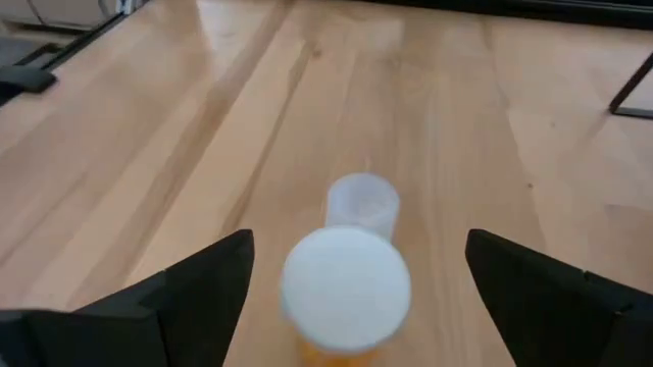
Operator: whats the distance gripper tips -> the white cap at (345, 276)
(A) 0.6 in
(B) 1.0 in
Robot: (A) 0.6 in
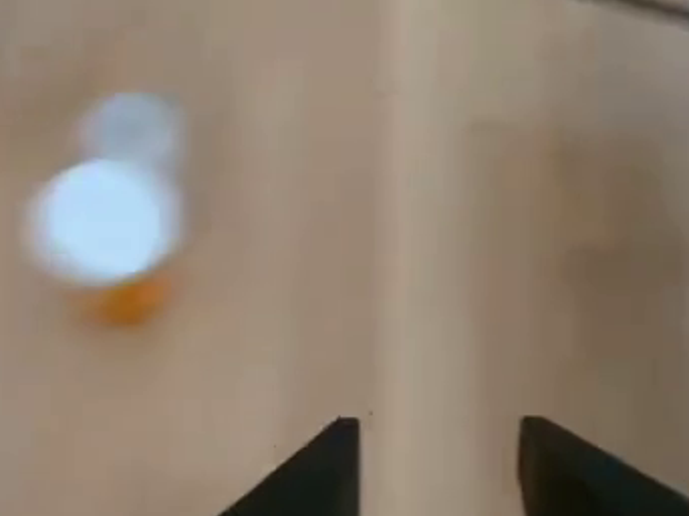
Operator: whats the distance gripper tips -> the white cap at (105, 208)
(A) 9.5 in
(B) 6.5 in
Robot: (B) 6.5 in
